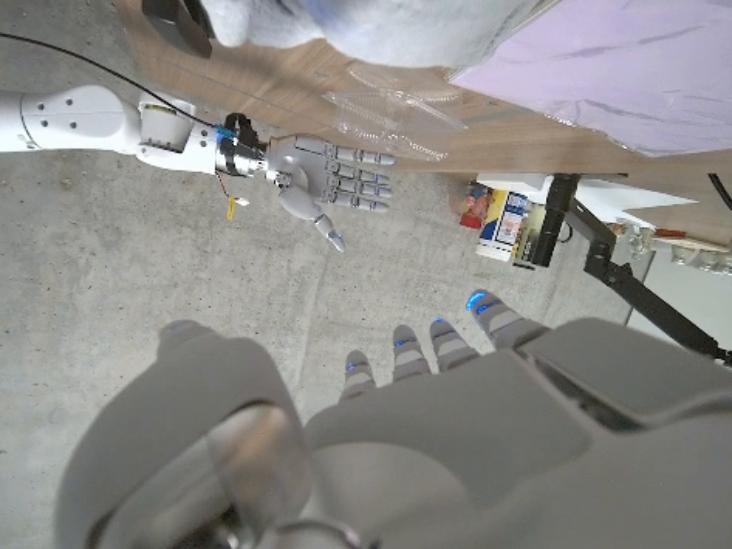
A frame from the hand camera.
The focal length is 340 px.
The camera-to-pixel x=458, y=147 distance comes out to 69.4 cm.
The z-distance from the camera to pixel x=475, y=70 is 37.2 cm.
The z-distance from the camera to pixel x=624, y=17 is 25.6 cm.
